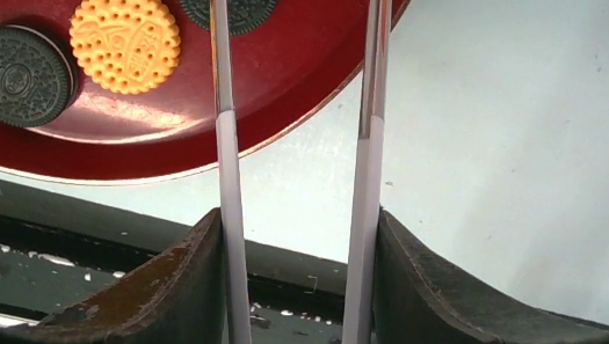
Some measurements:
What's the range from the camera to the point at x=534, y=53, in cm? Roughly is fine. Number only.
25
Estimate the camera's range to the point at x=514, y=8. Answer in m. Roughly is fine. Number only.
0.24
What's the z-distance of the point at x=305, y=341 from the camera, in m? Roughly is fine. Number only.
0.31
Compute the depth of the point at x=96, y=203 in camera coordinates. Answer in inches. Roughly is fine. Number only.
11
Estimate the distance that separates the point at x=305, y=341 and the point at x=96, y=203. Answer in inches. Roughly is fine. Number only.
6
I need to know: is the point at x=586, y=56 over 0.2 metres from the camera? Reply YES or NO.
YES
